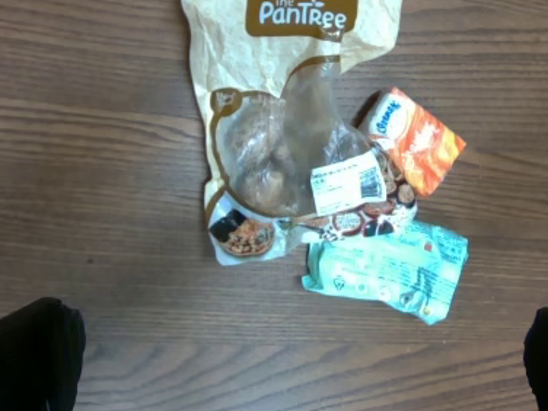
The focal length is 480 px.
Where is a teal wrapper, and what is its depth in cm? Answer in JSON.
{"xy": [395, 268], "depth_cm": 34.5}
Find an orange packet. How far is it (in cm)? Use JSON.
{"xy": [421, 145], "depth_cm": 35.0}
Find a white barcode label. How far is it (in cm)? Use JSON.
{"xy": [347, 182], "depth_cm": 30.9}
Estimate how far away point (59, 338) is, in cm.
9.1
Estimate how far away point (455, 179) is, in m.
0.389
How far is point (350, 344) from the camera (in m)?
0.366
